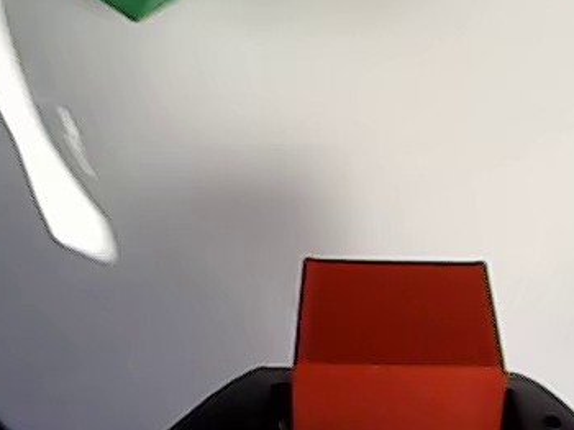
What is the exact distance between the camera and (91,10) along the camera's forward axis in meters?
0.141

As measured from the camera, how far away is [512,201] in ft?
0.473

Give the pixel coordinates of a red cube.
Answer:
[396,386]

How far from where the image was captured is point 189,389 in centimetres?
16.3

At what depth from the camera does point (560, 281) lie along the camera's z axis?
0.147 meters

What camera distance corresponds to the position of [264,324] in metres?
0.158

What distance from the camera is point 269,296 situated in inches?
6.17
